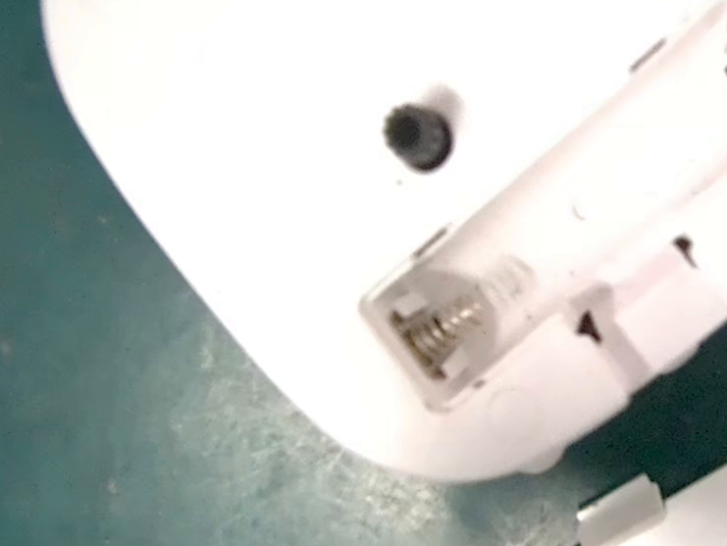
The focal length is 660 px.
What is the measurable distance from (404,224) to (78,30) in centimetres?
5.9

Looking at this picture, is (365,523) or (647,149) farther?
(365,523)

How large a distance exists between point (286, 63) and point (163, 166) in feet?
0.097

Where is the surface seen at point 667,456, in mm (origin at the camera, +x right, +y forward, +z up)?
(54, 108, -31)

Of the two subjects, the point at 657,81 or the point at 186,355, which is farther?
the point at 186,355

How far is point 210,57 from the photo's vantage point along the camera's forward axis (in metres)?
0.115

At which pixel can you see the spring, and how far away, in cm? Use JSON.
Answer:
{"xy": [450, 333], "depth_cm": 11.4}

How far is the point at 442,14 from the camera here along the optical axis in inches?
3.84

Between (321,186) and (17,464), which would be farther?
(17,464)

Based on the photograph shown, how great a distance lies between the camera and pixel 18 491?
166 mm

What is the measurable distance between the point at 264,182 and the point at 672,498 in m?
0.087

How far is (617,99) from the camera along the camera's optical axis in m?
0.091

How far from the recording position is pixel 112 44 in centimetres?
12.3

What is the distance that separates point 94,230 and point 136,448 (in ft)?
0.138

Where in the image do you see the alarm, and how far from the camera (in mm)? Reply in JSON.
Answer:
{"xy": [443, 107], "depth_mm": 100}

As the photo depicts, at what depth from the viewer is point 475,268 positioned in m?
0.108

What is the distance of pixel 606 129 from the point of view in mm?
93

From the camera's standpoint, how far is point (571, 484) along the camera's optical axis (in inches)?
4.59

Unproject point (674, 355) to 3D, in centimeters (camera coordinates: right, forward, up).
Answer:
(5.2, 10.1, -1.3)
